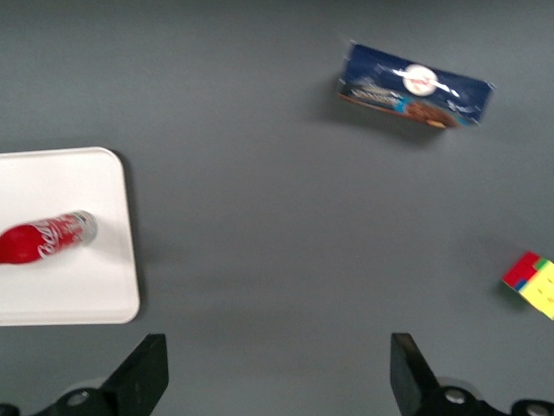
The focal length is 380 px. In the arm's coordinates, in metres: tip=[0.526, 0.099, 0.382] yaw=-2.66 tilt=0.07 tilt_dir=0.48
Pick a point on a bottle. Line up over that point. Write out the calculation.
Bottle: pixel (33, 241)
Spot straight below the gripper: (313, 211)
Gap right in the picture ~ -0.335 m
Gap up in the picture ~ -0.017 m
Picture right, in the arm's axes = (cos(yaw), sin(yaw)) = (cos(-2.66), sin(-2.66)) = (-0.886, -0.463)
Picture up, in the arm's axes = (-sin(yaw), cos(yaw)) = (0.463, -0.886)
Move = gap right * picture right + gap up * picture up = -0.335 * (-0.886, -0.463) + (-0.017) * (0.463, -0.886) = (0.289, 0.170) m
New position = tip + move = (0.526, 0.099) + (0.289, 0.170) = (0.815, 0.269) m
Distance to move = sqrt(0.289**2 + 0.170**2) = 0.335 m
Lined up already (within 0.02 m)? 0.335 >= 0.02, so no
